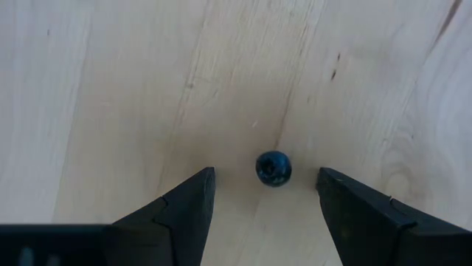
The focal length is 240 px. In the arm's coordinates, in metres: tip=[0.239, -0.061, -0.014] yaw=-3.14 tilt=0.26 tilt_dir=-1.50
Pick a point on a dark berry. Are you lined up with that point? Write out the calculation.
Dark berry: at (273, 169)
Going straight down, the gripper lands at: (260, 177)
Error right in the image ≈ 0.005 m
Error up in the image ≈ 0.005 m
Image right, in the arm's axes = (cos(yaw), sin(yaw)) = (cos(-3.14), sin(-3.14)) = (-1.000, -0.002)
Image up, in the arm's axes = (-sin(yaw), cos(yaw)) = (0.002, -1.000)
Move = error right * image right + error up * image up = 0.005 * (-1.000, -0.002) + 0.005 * (0.002, -1.000) = (-0.005, -0.005) m
New position = tip + move = (0.239, -0.061) + (-0.005, -0.005) = (0.234, -0.066) m
Length of the move = sqrt((-0.005)^2 + (-0.005)^2) = 0.007 m
Lined up (within 0.02 m)? 0.007 < 0.02, so yes
